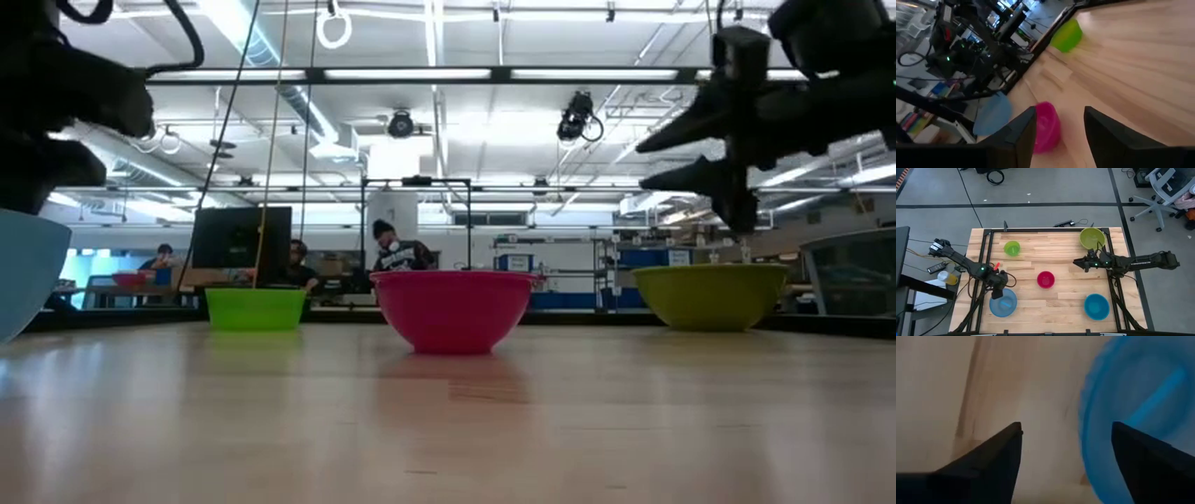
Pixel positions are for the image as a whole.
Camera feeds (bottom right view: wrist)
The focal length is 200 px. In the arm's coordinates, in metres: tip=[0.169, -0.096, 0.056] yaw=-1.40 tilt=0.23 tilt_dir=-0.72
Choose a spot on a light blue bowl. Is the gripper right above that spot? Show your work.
Light blue bowl: at (1161, 393)
Going straight down, the gripper lands at: (1049, 400)
Offset right in the image ~ 0.103 m
Offset up in the image ~ 0.004 m
Image right, in the arm's axes = (cos(yaw), sin(yaw)) = (cos(-1.40), sin(-1.40)) = (0.170, -0.985)
Image up, in the arm's axes = (-sin(yaw), cos(yaw)) = (0.985, 0.170)
Move = offset right * image right + offset up * image up = 0.103 * (0.170, -0.985) + 0.004 * (0.985, 0.170) = (0.021, -0.101) m
Goal = tip + move = (0.169, -0.096) + (0.021, -0.101) = (0.190, -0.197) m
Length of the move = sqrt(0.021**2 + (-0.101)**2) = 0.103 m
Lined up (within 0.02 m)? 0.103 >= 0.02, so no
